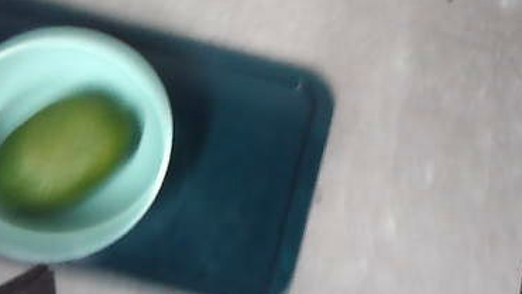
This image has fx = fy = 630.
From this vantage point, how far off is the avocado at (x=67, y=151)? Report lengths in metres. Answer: Depth: 0.345 m.
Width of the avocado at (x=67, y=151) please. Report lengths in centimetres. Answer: Best guess: 5.0 cm.
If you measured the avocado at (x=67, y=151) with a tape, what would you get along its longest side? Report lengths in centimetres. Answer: I'd put the avocado at (x=67, y=151) at 8.2 cm.
